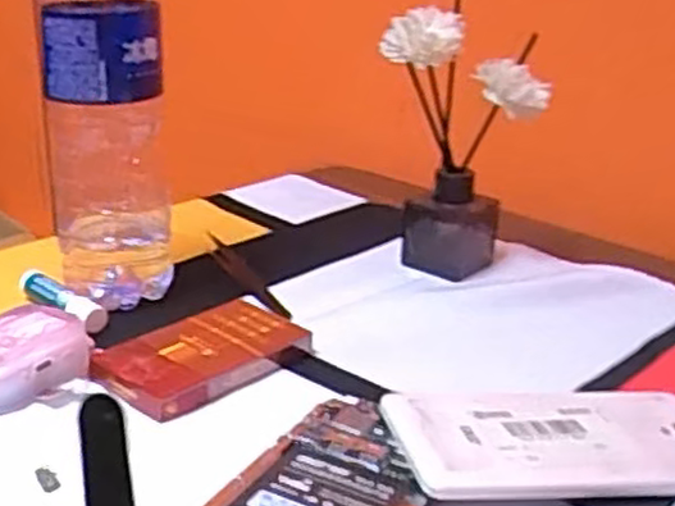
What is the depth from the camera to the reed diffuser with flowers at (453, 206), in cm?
54.3
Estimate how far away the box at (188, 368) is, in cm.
45.4
